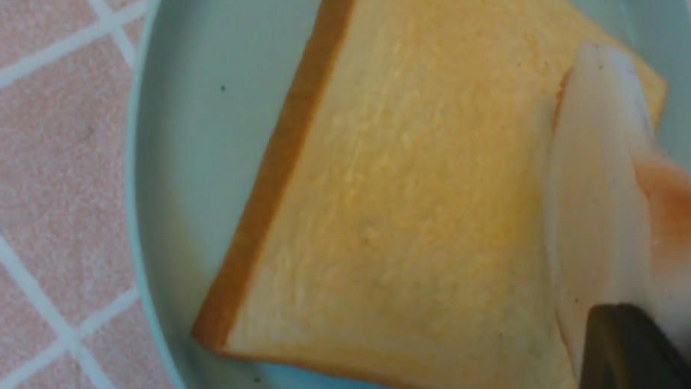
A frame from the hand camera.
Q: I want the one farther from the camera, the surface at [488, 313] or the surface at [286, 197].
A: surface at [488, 313]
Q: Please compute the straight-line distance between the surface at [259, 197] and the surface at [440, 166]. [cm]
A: 4.2
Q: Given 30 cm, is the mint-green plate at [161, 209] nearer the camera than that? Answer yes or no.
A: Yes.
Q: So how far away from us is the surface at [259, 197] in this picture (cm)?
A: 15.1
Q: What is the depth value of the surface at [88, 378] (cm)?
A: 14.6
